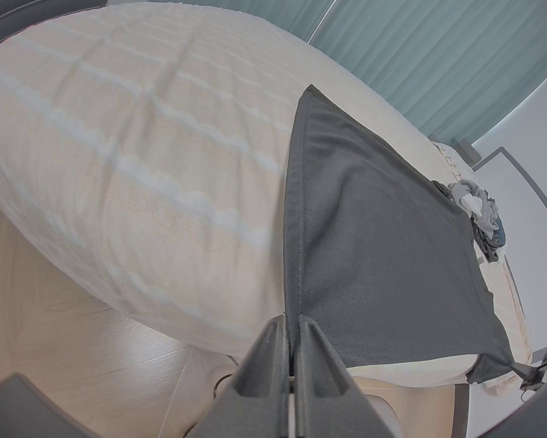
Q: What's the z-distance of point <410, 155> from the camera?
A) 19.7 inches
B) 9.3 inches
A: A) 19.7 inches
Q: Please tell me the depth of point <422, 86> as seen from the camera.
A) 44.8 inches
B) 25.6 inches
A: A) 44.8 inches
Q: Calculate the distance from point <431, 117> to point <266, 251>.
A) 137.6 inches
B) 238.5 inches
C) 79.4 inches
A: C) 79.4 inches
Q: Relative to the camera, is point <266, 251> nearer than point <322, 83>?
A) No
B) Yes
A: B) Yes
Q: What depth does the camera see point <431, 117> at?
A) 50.7 inches
B) 89.7 inches
C) 158.6 inches
A: A) 50.7 inches
